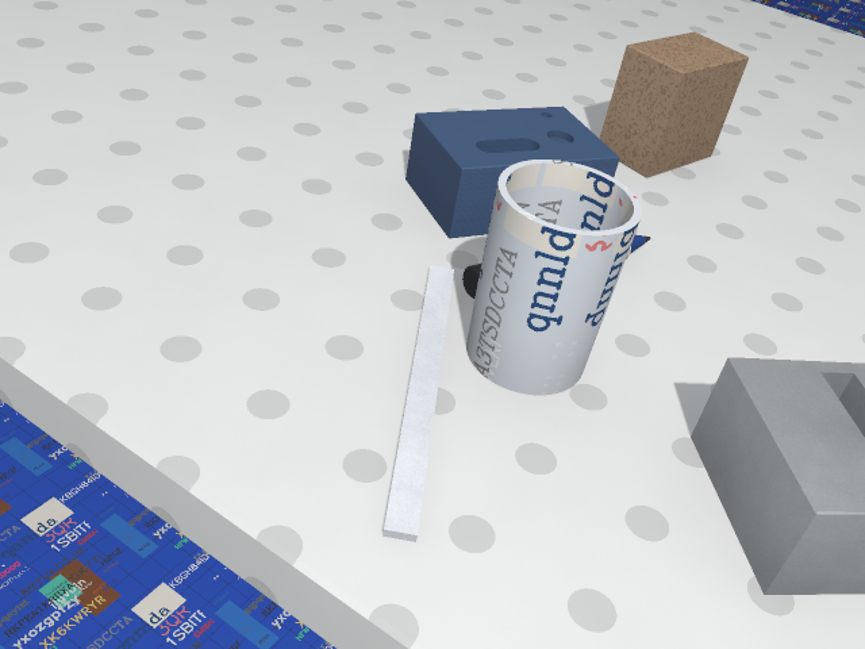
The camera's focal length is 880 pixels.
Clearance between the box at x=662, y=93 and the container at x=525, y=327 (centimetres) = 17.4
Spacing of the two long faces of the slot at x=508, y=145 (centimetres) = 1.3
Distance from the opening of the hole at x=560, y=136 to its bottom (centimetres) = 0.4
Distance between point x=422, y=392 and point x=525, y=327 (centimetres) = 4.8
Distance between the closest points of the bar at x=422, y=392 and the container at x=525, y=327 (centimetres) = 1.0
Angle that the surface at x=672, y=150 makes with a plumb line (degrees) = 0
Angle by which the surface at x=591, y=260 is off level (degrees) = 89
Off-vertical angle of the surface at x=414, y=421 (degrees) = 90
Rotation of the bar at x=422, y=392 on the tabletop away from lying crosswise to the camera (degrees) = 84
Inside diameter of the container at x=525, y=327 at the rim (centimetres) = 4.9
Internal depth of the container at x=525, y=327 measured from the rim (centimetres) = 7.2
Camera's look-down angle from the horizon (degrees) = 38
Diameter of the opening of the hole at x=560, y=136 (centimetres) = 1.5
